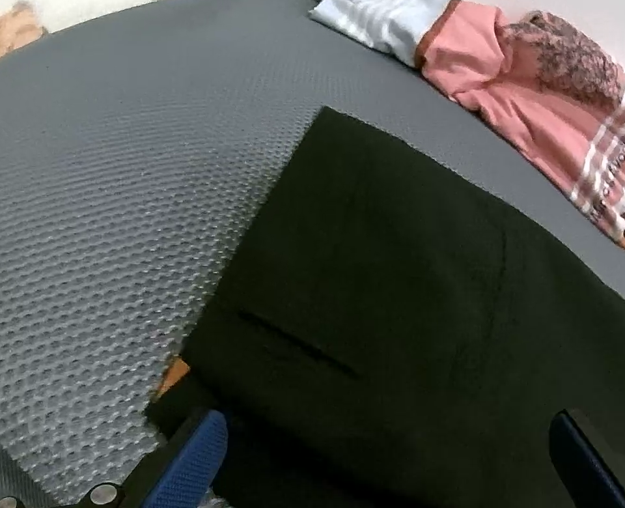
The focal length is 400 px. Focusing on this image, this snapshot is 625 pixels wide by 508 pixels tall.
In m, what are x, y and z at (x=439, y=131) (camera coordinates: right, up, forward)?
(0.122, 0.125, 0.372)

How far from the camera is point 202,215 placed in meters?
0.196

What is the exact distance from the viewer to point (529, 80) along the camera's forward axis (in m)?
0.438

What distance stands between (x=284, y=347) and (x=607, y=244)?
0.473 m

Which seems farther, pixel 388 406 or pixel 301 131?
pixel 301 131

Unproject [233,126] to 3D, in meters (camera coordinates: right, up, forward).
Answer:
(-0.054, 0.083, 0.249)

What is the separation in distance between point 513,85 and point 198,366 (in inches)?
20.36

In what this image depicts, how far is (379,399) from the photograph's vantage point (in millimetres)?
134

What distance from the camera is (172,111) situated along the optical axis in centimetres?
23.6

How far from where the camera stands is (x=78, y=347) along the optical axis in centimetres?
13.2

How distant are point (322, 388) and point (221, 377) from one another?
0.035 metres

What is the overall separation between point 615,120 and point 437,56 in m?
0.252

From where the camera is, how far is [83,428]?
0.376 feet

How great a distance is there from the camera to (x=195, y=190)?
20.4 centimetres

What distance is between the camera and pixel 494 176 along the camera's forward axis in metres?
0.363

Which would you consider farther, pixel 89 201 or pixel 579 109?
pixel 579 109

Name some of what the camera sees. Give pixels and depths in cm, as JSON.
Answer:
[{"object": "grey textured mat", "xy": [60, 219], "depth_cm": 16.2}]

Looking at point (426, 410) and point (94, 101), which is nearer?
point (426, 410)
